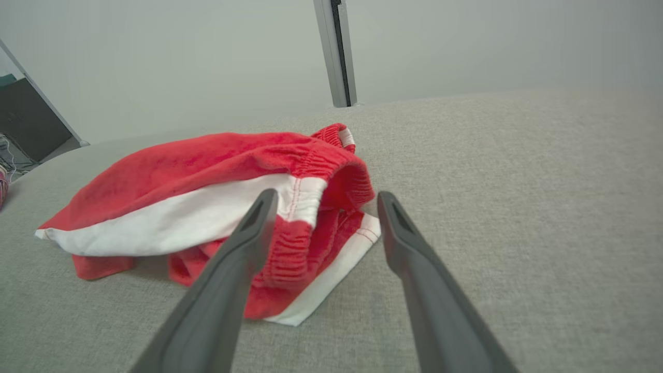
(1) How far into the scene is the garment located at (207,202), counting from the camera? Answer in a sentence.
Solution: The garment located at (207,202) has a depth from the camera of 14.0 centimetres.
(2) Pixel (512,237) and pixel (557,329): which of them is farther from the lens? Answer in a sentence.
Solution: Of pixel (512,237) and pixel (557,329), the more distant from the viewpoint is pixel (512,237).
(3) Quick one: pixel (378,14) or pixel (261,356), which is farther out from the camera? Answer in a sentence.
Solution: Comparing pixel (261,356) with pixel (378,14), the object at greater depth is pixel (378,14).
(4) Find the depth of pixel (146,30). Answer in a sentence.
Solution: The picture puts pixel (146,30) at a depth of 61.7 centimetres.
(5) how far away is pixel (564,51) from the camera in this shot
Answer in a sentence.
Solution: Along the camera's viewing axis, pixel (564,51) is 50.6 centimetres out.
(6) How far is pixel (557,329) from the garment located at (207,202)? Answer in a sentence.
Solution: distance from pixel (557,329) to the garment located at (207,202) is roughly 19.0 centimetres
